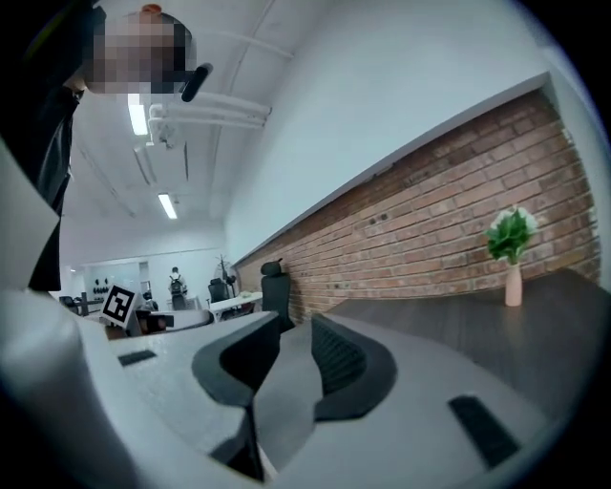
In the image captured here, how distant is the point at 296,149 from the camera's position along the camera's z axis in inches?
41.48

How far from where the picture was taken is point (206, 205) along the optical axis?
144.08 inches

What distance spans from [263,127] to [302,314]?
7.500 feet

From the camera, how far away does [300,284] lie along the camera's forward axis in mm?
1444

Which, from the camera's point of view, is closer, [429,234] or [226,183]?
[429,234]

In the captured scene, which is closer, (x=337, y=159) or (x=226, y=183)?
(x=337, y=159)

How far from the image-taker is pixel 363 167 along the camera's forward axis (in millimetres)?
643

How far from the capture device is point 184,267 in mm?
3673

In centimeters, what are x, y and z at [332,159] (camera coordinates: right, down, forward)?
(21.8, -51.7, 78.9)

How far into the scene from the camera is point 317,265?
120.5 cm

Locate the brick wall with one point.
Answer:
[449, 209]

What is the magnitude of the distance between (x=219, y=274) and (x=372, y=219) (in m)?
4.594

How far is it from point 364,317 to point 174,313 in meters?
0.703

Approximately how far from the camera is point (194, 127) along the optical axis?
1.513 meters

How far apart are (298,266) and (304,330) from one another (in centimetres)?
81.8

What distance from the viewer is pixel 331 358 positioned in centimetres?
7.7

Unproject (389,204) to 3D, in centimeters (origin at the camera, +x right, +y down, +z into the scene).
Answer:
(49.9, -21.0, 68.1)

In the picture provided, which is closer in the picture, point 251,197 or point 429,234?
point 429,234
